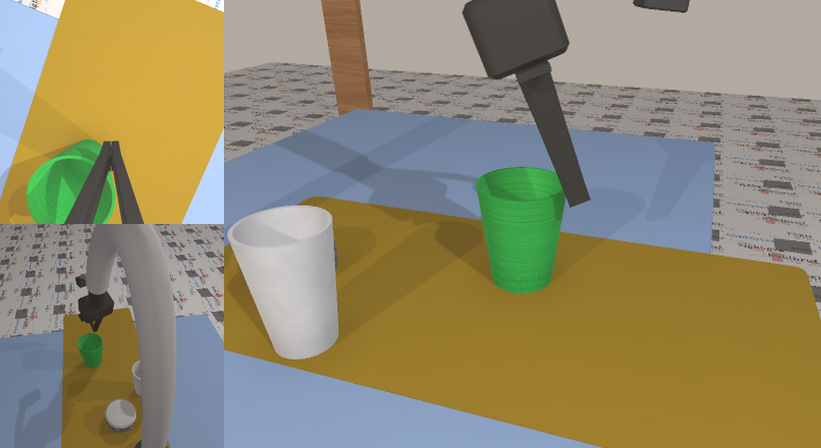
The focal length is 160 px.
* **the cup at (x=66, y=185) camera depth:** 21 centimetres.
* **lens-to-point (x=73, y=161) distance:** 25 centimetres.
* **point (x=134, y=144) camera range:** 25 centimetres.
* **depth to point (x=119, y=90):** 24 centimetres.
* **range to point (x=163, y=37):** 23 centimetres.
